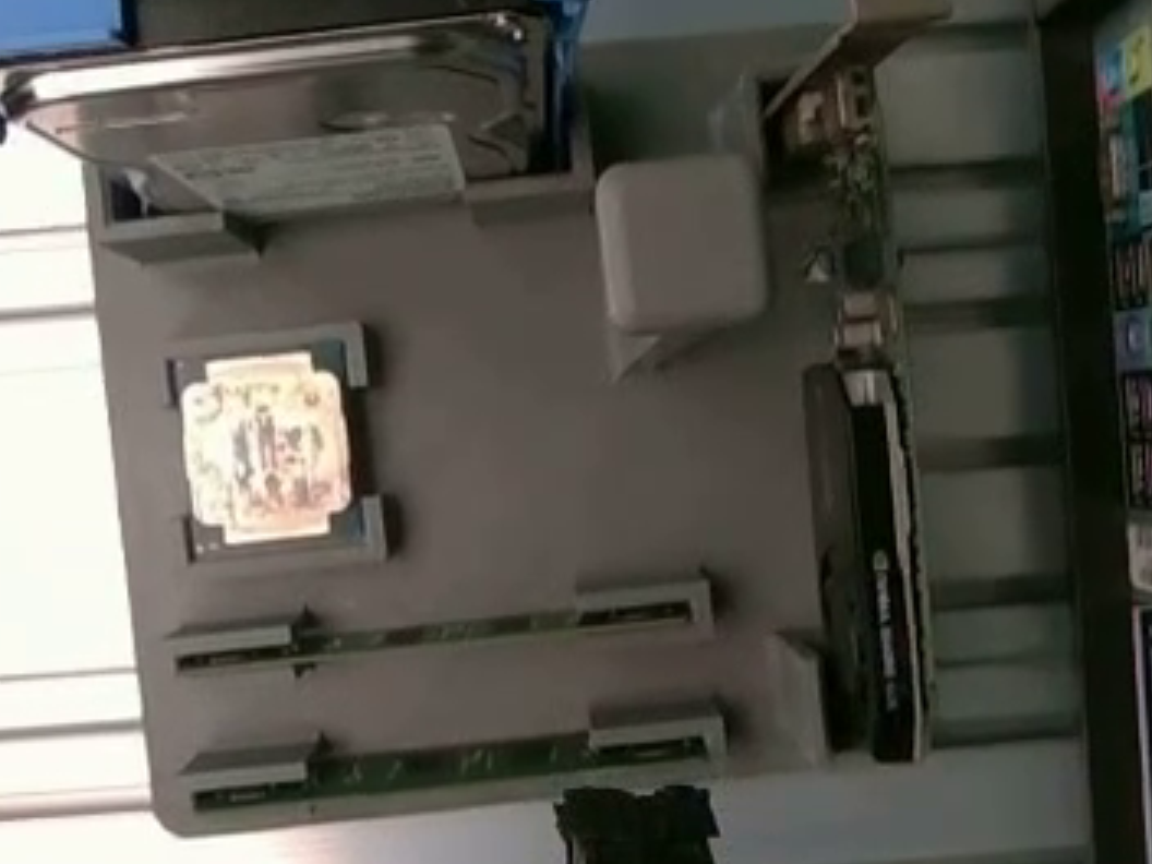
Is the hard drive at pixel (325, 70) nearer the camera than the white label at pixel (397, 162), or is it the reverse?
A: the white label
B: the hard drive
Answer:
B
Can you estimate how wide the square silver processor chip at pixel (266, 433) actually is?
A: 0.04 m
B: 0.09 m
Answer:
A
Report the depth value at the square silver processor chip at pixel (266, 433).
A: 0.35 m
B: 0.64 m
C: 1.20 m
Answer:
A
